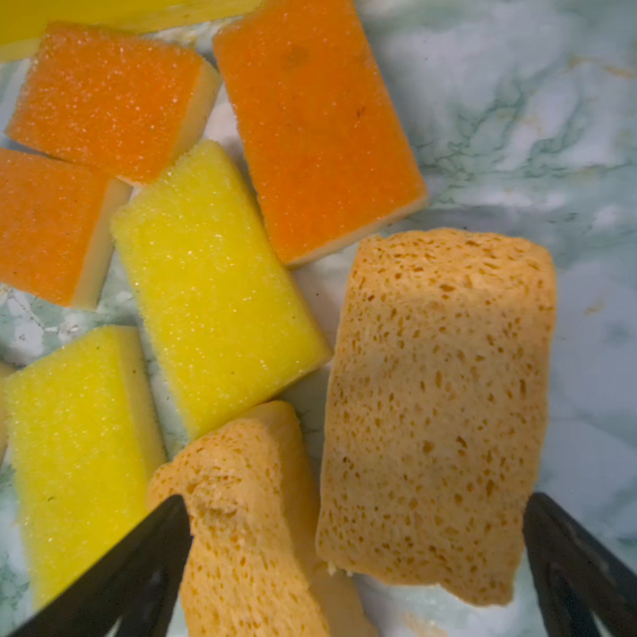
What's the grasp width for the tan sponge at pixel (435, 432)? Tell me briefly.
The tan sponge at pixel (435, 432) has a width of 6.8 centimetres.
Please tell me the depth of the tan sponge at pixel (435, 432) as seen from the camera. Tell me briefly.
In camera coordinates, the tan sponge at pixel (435, 432) has a depth of 11.4 centimetres.
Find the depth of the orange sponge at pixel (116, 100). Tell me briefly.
The distance between the lens and the orange sponge at pixel (116, 100) is 19.1 centimetres.
